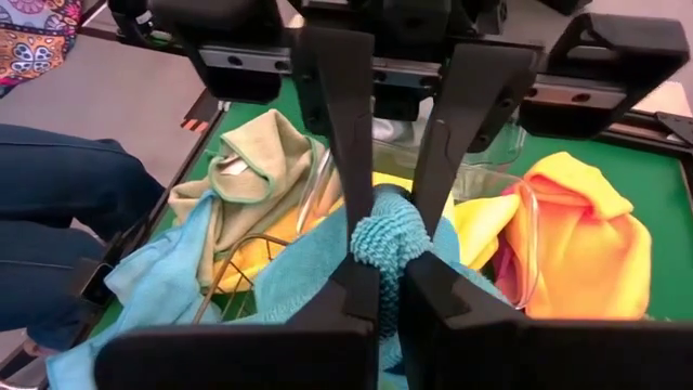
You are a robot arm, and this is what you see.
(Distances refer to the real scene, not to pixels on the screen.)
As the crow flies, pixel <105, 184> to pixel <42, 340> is 28 cm.
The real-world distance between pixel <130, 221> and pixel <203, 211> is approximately 42 cm.
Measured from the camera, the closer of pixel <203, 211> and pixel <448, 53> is pixel <448, 53>.
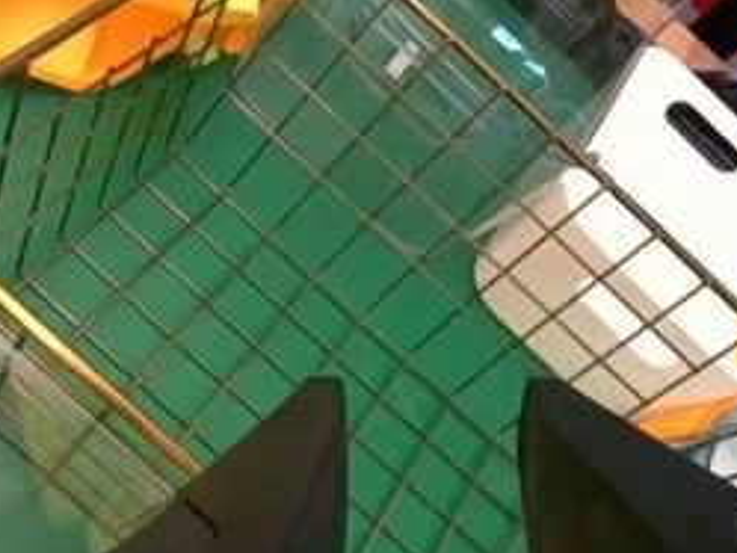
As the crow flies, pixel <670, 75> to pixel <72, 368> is 46 cm.
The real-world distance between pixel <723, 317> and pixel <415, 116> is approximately 20 cm.
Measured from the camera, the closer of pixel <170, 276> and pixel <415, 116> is pixel <170, 276>.
